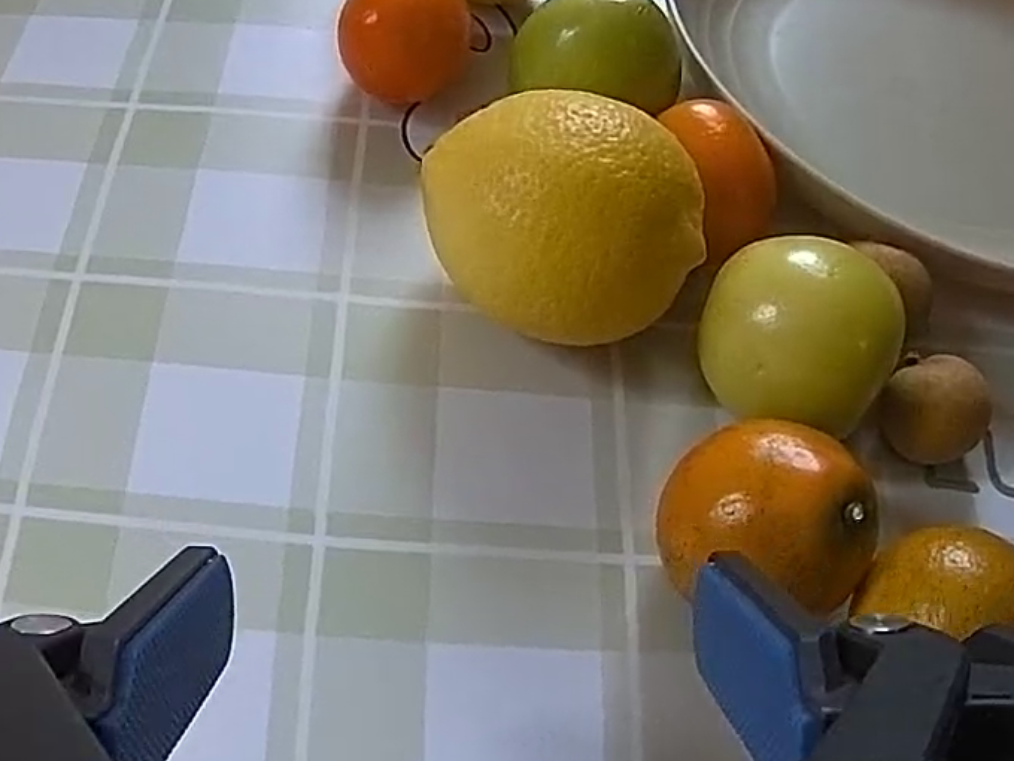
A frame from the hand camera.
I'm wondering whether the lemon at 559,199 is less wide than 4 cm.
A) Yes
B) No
B
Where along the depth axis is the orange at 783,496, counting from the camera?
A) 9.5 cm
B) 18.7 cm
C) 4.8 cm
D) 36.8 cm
B
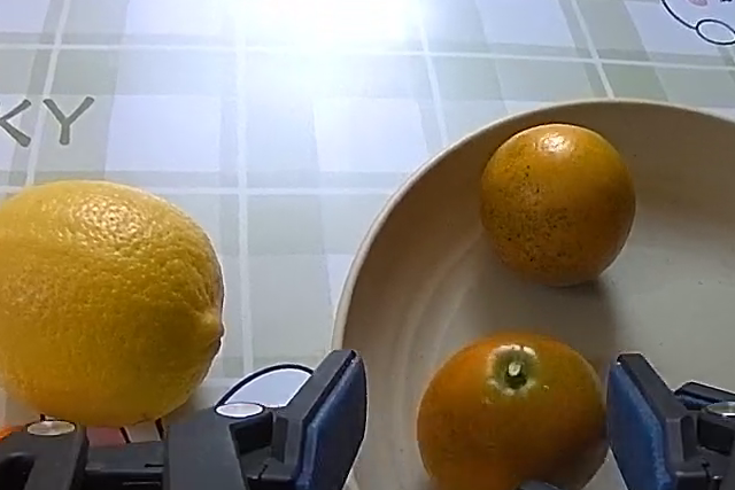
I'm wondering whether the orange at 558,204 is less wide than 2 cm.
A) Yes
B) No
B
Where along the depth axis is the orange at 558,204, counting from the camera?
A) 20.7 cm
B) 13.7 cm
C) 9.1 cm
A
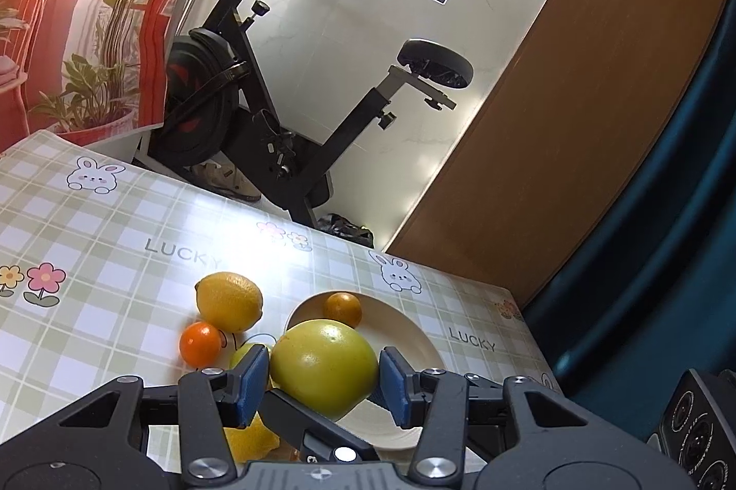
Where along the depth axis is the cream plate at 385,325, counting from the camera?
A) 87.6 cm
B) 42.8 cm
B
